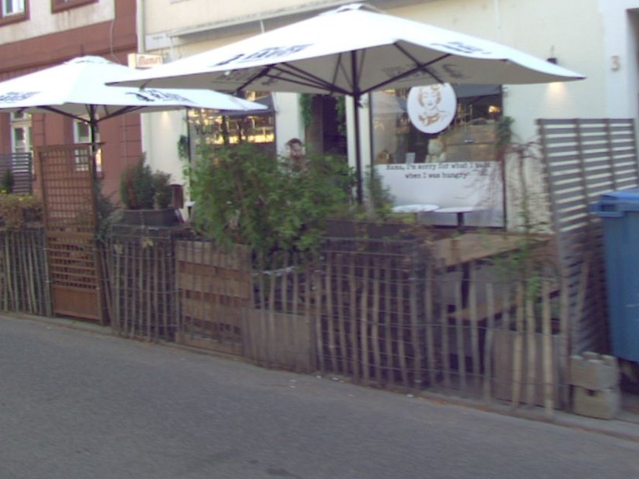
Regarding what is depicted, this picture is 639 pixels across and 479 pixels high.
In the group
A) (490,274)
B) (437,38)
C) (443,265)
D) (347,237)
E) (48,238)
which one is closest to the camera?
(490,274)

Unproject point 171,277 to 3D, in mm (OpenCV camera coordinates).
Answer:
(-1326, 326, 7021)

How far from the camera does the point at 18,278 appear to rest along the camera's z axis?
8.84 metres

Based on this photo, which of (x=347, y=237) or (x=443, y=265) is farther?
(x=347, y=237)

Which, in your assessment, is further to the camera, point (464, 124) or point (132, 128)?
point (132, 128)

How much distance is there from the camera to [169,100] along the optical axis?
9.64m

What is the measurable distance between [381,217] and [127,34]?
10035 millimetres

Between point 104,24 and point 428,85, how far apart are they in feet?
26.4

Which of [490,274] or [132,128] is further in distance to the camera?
[132,128]

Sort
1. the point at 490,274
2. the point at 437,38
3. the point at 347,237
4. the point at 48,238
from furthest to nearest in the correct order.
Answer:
the point at 48,238 > the point at 437,38 > the point at 347,237 > the point at 490,274

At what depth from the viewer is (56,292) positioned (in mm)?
8241

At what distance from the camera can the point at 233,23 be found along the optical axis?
1187cm

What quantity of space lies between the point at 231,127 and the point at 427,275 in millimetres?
10098

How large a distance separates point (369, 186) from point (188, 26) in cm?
854

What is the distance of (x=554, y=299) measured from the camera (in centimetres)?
788

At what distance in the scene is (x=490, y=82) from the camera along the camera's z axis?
8339 mm

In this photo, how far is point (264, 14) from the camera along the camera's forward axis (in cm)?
1188

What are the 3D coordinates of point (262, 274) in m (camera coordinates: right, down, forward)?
(-0.44, 0.26, 5.98)

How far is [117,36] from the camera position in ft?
46.3

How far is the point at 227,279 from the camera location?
6.65m

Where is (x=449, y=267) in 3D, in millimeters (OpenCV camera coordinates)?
(863, 181, 5093)

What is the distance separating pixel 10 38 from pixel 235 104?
27.6 ft

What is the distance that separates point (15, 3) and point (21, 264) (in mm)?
10407
